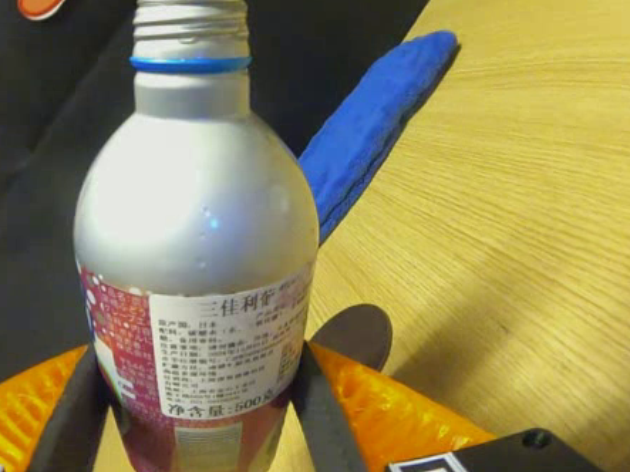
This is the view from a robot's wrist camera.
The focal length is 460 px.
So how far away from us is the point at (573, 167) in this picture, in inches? It's 9.6 in away.
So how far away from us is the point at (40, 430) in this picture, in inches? It's 3.2 in away.
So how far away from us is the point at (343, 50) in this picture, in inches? It's 20.7 in away.
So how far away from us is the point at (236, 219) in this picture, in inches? It's 3.3 in away.
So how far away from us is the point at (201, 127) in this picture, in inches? It's 3.3 in away.
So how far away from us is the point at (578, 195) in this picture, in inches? It's 9.1 in away.
